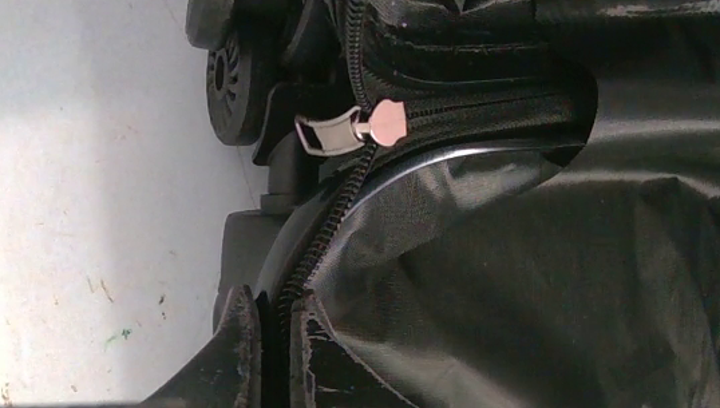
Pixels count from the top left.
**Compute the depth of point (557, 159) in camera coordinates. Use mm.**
181 millimetres.

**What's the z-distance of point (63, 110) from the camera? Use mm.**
198 millimetres.

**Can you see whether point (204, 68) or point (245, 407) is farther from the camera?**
Point (204, 68).

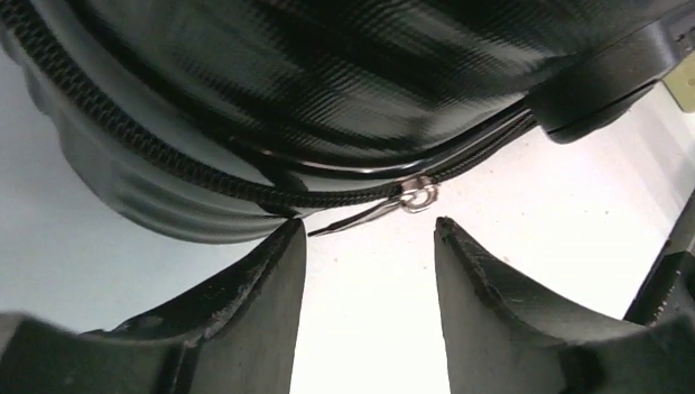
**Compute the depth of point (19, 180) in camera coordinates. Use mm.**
172 millimetres.

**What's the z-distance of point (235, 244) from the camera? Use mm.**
204 millimetres.

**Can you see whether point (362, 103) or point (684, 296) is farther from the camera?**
Point (684, 296).

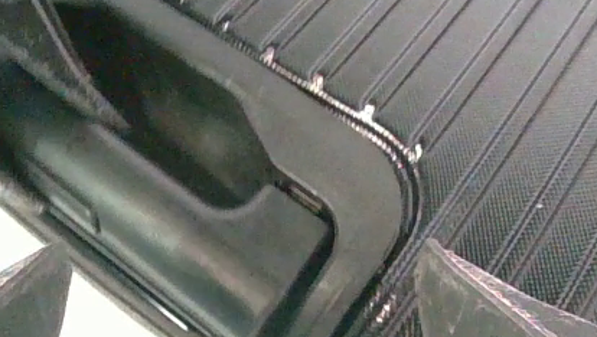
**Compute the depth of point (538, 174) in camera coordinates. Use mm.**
196 millimetres.

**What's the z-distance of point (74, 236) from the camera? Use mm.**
201 millimetres.

